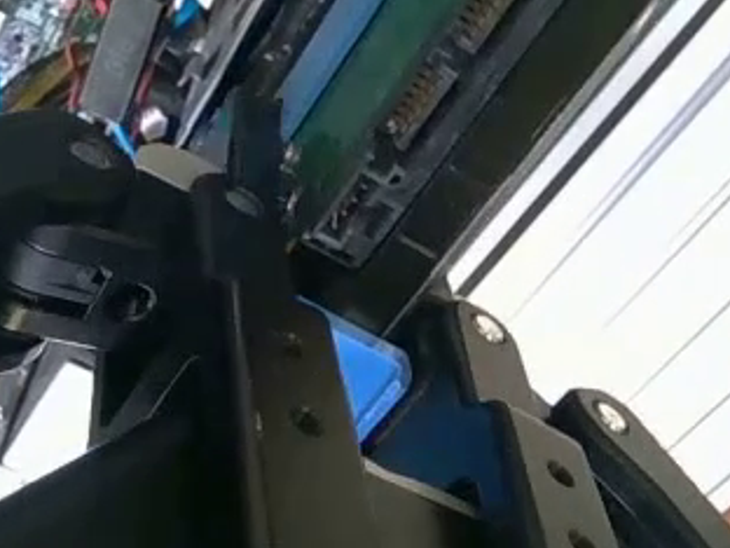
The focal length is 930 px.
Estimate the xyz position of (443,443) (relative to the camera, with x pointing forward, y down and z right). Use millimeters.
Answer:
(113, 20, 9)

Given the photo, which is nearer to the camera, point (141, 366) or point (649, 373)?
point (141, 366)

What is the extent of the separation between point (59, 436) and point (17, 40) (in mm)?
158

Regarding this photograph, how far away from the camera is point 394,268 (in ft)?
0.451

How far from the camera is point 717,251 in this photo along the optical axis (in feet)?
1.359

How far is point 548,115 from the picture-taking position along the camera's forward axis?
128 mm

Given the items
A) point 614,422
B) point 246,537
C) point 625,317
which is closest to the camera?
point 246,537

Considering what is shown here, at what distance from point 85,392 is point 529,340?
251mm

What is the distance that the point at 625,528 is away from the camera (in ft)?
0.376

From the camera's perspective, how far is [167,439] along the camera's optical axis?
0.085 m

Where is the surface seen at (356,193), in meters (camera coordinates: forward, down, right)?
(0.136, -0.012, -0.001)

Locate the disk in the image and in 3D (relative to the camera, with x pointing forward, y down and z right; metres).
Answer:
[471, 10], at (0.124, -0.035, 0.014)

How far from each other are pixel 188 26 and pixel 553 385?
26.1cm

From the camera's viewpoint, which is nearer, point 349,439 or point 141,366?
point 349,439

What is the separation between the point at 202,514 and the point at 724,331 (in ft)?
1.313

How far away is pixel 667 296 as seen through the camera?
42.6 cm

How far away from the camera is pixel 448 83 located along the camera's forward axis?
12.9 centimetres

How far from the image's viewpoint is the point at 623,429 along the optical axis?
0.122m
